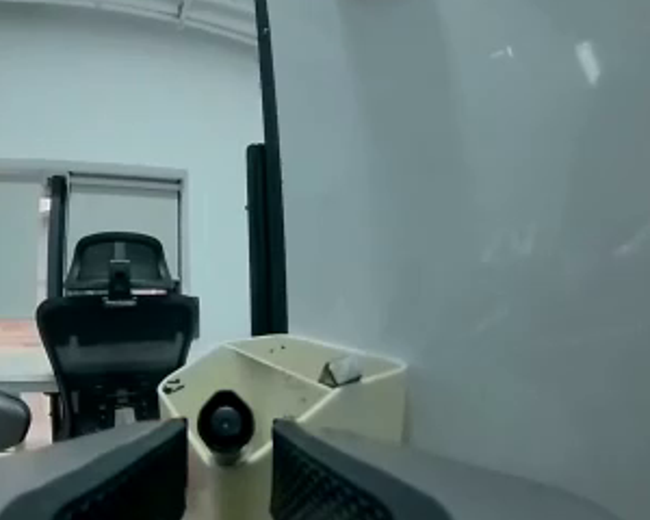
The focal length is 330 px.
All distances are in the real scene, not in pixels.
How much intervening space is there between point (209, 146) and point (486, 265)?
2.118 metres

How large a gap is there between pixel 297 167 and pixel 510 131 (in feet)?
0.498

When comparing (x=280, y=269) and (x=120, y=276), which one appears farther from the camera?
(x=120, y=276)

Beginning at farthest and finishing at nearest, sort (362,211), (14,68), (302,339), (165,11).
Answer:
1. (165,11)
2. (14,68)
3. (302,339)
4. (362,211)

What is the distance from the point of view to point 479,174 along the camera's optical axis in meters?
0.139

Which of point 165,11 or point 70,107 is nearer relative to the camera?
point 70,107

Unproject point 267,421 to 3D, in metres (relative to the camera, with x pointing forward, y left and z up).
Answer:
(0.168, 0.028, -0.089)

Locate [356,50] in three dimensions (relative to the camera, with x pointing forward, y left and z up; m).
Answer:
(0.192, -0.026, 0.130)

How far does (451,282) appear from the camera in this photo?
0.151 m

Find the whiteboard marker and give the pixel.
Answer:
(226, 425)

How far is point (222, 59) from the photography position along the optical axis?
2064 mm

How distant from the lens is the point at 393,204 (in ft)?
0.580

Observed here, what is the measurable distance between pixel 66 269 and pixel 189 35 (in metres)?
1.833

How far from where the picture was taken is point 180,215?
1890 mm

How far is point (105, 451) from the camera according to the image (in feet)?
0.206

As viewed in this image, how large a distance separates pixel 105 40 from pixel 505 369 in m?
2.484

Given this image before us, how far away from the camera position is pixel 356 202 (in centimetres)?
19.8

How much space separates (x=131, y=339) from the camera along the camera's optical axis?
886 millimetres
